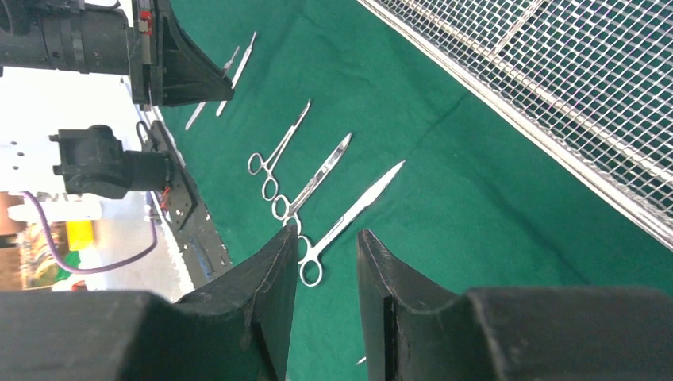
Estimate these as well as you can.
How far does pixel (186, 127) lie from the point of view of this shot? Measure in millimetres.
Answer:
approx. 525 millimetres
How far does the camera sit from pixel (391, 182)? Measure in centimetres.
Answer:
approx. 28.8 centimetres
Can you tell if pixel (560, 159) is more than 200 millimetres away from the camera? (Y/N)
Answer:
N
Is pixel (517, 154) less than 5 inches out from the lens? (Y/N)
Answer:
N
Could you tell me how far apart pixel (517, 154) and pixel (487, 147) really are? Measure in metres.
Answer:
approx. 0.020 metres
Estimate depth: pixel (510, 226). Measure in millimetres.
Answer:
approx. 227 millimetres
